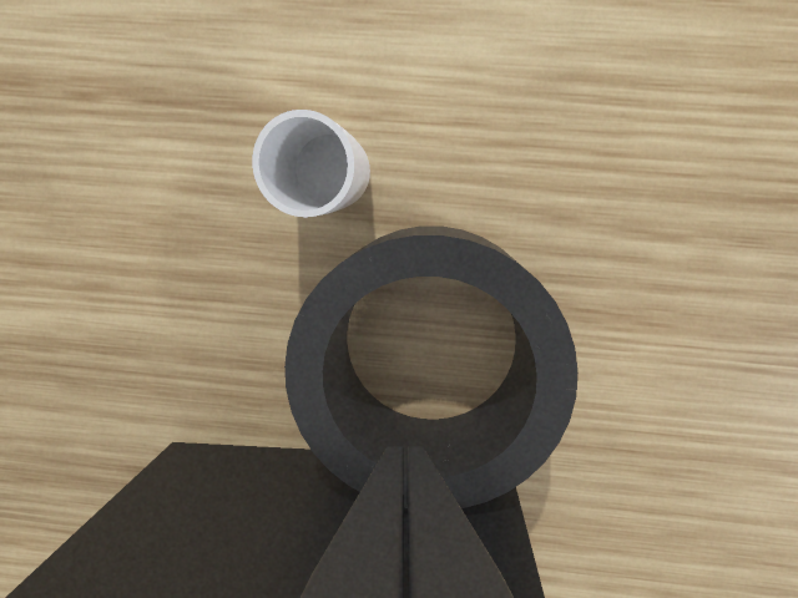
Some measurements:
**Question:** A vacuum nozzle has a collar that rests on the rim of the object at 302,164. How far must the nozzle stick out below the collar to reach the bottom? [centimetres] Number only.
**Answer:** 4.0

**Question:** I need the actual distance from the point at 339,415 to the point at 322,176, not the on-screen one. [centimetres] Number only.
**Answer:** 9.7

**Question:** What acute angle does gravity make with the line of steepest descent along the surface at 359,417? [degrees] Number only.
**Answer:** 0

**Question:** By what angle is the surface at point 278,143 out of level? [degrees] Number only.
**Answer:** 89

